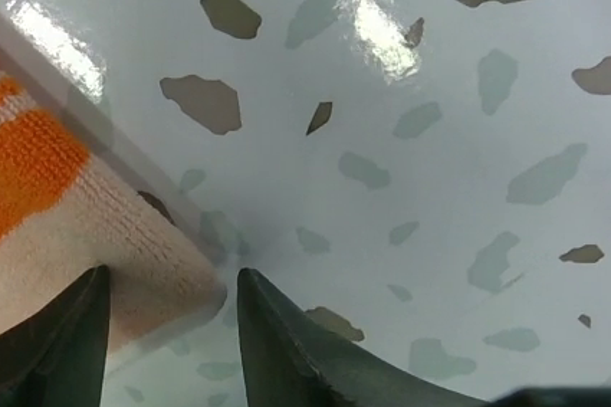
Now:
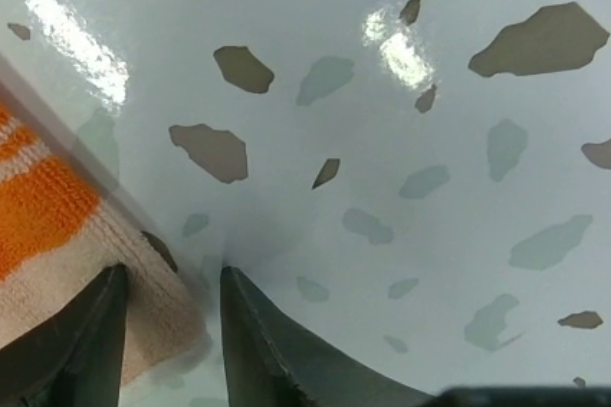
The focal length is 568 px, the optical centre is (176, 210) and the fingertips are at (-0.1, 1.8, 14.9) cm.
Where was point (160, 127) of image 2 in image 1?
[150, 80]
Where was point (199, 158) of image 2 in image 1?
[191, 111]
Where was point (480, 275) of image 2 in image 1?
[479, 214]
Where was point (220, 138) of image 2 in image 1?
[212, 88]
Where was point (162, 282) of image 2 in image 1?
[160, 243]
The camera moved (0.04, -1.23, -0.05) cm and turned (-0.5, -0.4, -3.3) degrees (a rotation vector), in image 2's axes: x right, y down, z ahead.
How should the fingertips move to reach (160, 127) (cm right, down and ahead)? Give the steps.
Match in image 1: (150, 80)
Lens distortion: small
Without the rotation = (150, 80) rotated by (0.5, 0.4, 3.3) degrees = (162, 74)
Parallax in y = 74 − 127 = -53 px
Pixels from centre = 74 − 210 = -136 px
Depth = (focal length × move down − pixels from centre × move ahead) / parallax = (568 × (-1.23) − (-136) × (-0.05)) / (-53) = (-698.64 − 6.8) / (-53) = -705.44 / (-53) = 13.3 cm
Right of the camera = (x − centre x) × depth / focal length = (160 − 176) × 13.3 / 568 = -0.4 cm
Down from the camera = (y − centre y) × depth / focal length = (127 − 210) × 13.3 / 568 = -1.9 cm
From the fingertips = (right, down, depth) − fingertips = (-0.4, -1.9, 13.3) − (-0.1, 1.8, 14.9) = (-0.3, -3.7, -1.6) cm
Between the fingers? no
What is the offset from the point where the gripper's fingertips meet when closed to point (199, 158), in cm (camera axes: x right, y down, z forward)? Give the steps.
Match in image 1: (191, 111)
Lens distortion: small
Without the rotation = (191, 111) rotated by (0.5, 0.4, 3.3) degrees = (201, 107)
Parallax in y = 107 − 158 = -51 px
Pixels from centre = 107 − 210 = -103 px
Depth = (focal length × move down − pixels from centre × move ahead) / parallax = (568 × (-1.23) − (-103) × (-0.05)) / (-51) = (-698.64 − 5.15) / (-51) = -703.79 / (-51) = 13.8 cm
Right of the camera = (x − centre x) × depth / focal length = (199 − 176) × 13.8 / 568 = 0.6 cm
Down from the camera = (y − centre y) × depth / focal length = (158 − 210) × 13.8 / 568 = -1.3 cm
From the fingertips = (right, down, depth) − fingertips = (0.6, -1.3, 13.8) − (-0.1, 1.8, 14.9) = (0.7, -3.1, -1.1) cm
Between the fingers? no
